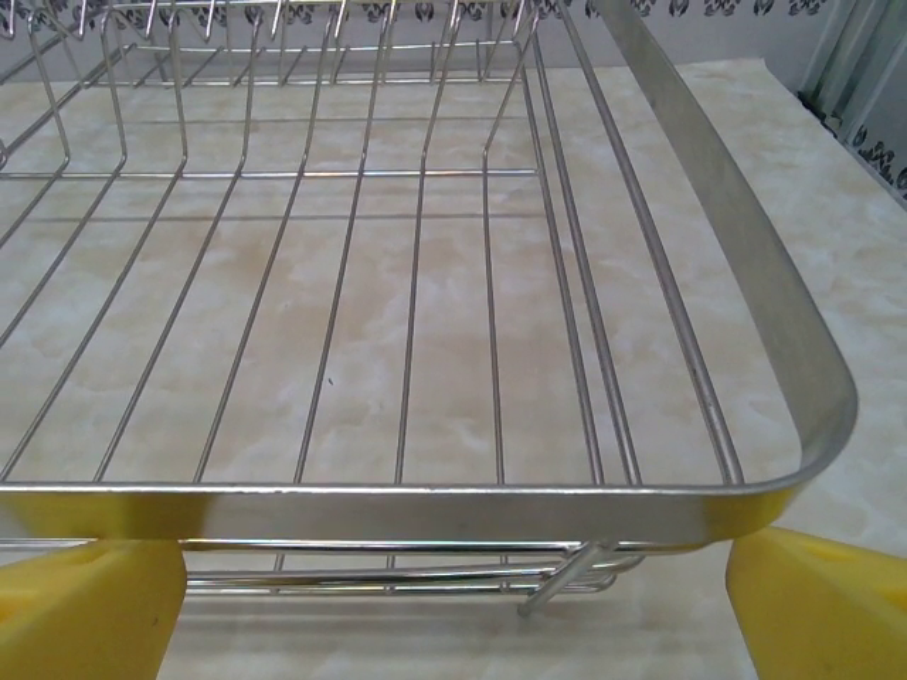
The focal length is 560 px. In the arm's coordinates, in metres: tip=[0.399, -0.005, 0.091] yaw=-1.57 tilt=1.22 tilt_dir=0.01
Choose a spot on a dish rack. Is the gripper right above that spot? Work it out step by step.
Dish rack: at (559, 537)
Spot straight below the gripper: (457, 556)
Offset right in the image ≈ 0.017 m
Offset up in the image ≈ 0.001 m
Image right, in the arm's axes = (cos(yaw), sin(yaw)) = (cos(-1.57), sin(-1.57)) = (0.001, -1.000)
Image up, in the arm's axes = (-sin(yaw), cos(yaw)) = (1.000, 0.001)
Move = offset right × image right + offset up × image up = 0.017 × (0.001, -1.000) + 0.001 × (1.000, 0.001) = (0.001, -0.017) m
New position = tip + move = (0.399, -0.005) + (0.001, -0.017) = (0.400, -0.022) m
Length of the move = √(0.001² + (-0.017)²) = 0.017 m
Lined up (within 0.02 m)? 0.017 < 0.02, so yes
